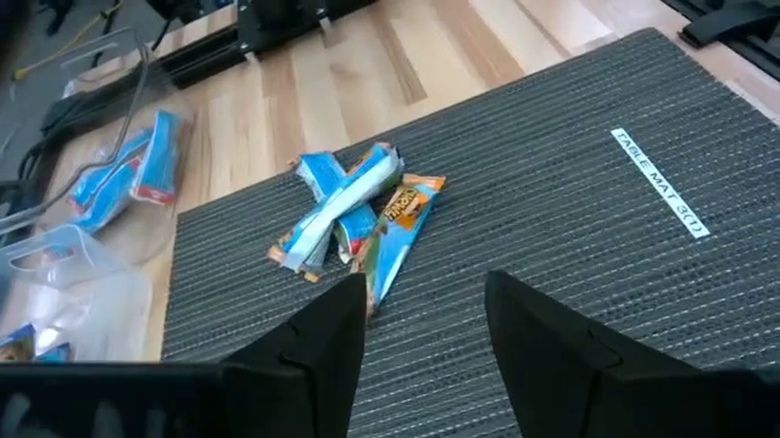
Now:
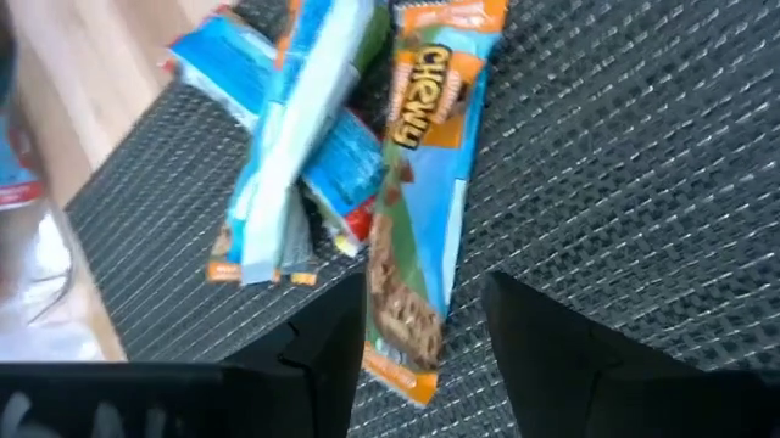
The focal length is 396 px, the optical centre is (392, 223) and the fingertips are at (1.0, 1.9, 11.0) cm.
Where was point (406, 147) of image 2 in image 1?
[388, 219]
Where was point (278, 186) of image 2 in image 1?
[327, 219]
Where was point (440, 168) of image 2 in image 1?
[399, 235]
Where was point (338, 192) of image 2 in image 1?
[352, 230]
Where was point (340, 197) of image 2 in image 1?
[352, 232]
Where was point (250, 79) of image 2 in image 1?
[329, 180]
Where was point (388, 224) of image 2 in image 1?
[369, 246]
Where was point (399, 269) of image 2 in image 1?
[366, 268]
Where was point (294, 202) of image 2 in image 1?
[329, 229]
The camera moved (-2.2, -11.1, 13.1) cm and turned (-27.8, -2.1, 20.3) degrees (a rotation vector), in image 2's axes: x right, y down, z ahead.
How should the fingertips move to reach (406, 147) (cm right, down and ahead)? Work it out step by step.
Same point in image 1: (388, 219)
Lens distortion: small
Corrected for the turn = (388, 219) rotated by (27.8, 2.1, -20.3) degrees = (364, 13)
Disparity in y = 13 - 147 = -134 px
Pixels from centre = 13 - 223 = -210 px
Depth = (focal length × move down - pixels from centre × move ahead) / disparity = (396 × (-11.1) - (-210) × 13.1) / (-134) = (-4395.6 - (-2751)) / (-134) = -1644.6 / (-134) = 12.3 cm
Right of the camera = (x - centre x) × depth / focal length = (406 - 392) × 12.3 / 396 = 0.4 cm
Down from the camera = (y - centre y) × depth / focal length = (147 - 223) × 12.3 / 396 = -2.4 cm
From the fingertips = (right, down, depth) - fingertips = (0.4, -2.4, 12.3) - (1.0, 1.9, 11.0) = (-0.6, -4.3, 1.3) cm
Between the fingers? no
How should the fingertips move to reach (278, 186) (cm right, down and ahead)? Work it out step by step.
Same point in image 1: (327, 219)
Lens distortion: small
Corrected for the turn = (327, 219) rotated by (27.8, 2.1, -20.3) degrees = (301, 39)
Disparity in y = 39 - 186 = -147 px
Pixels from centre = 39 - 223 = -184 px
Depth = (focal length × move down - pixels from centre × move ahead) / disparity = (396 × (-11.1) - (-184) × 13.1) / (-147) = (-4395.6 - (-2410.4)) / (-147) = -1985.2 / (-147) = 13.5 cm
Right of the camera = (x - centre x) × depth / focal length = (278 - 392) × 13.5 / 396 = -3.9 cm
Down from the camera = (y - centre y) × depth / focal length = (186 - 223) × 13.5 / 396 = -1.3 cm
From the fingertips = (right, down, depth) - fingertips = (-3.9, -1.3, 13.5) - (1.0, 1.9, 11.0) = (-4.9, -3.2, 2.5) cm
Between the fingers? no
